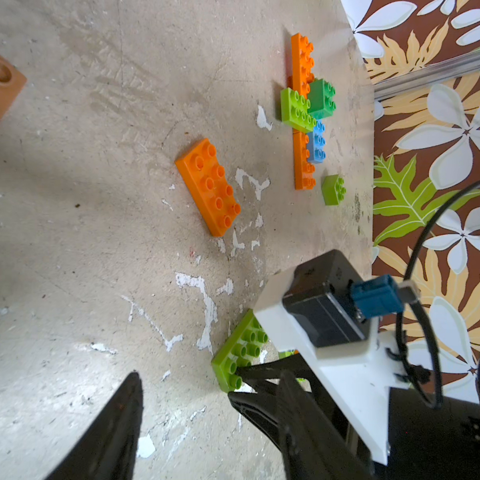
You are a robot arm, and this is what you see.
If both were the same real size, which would look bigger in the photo: the longer lime green brick at [294, 105] or the orange brick at [201, 171]? The orange brick.
If a scanner moves across this frame left to right, which of the orange brick at [201, 171] or the longer lime green brick at [294, 105] gets scanned earlier? The orange brick.
After swapping the longer lime green brick at [294, 105] with the orange brick at [201, 171], is the longer lime green brick at [294, 105] on the right or left side of the orange brick at [201, 171], as seen by the camera? Left.
